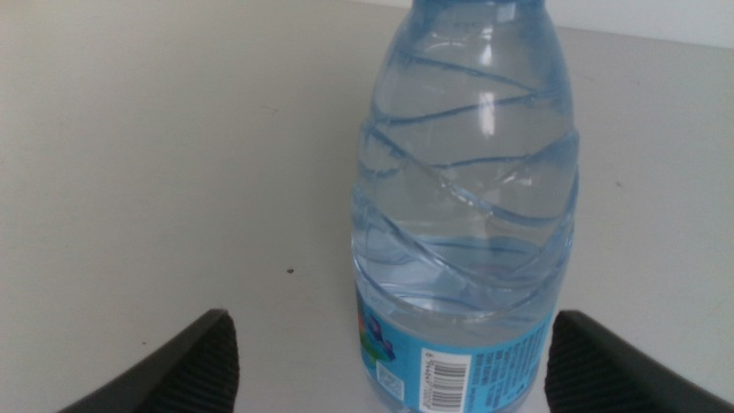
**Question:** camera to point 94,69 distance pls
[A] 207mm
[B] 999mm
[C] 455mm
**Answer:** [C]

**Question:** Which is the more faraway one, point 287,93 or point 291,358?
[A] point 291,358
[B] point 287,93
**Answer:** [B]

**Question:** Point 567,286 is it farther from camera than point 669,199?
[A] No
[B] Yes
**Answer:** [A]

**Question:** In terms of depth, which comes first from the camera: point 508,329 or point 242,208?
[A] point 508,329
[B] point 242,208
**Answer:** [A]

